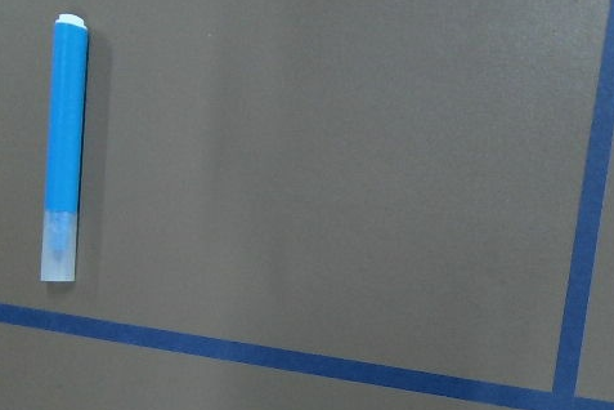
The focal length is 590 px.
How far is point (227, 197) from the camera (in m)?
0.295
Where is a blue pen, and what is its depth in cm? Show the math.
Location: (71, 38)
Edge pixels: (57, 279), (72, 14)
Apparent span = √((72 − 57)² + (279 − 14)²) = 265 px
Actual span ≈ 13.4 cm
Distance = focal length × actual span ÷ apparent span = 590 × 13.4 ÷ 265 = 29.8 cm
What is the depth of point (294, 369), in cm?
29.0
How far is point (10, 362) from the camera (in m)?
0.311
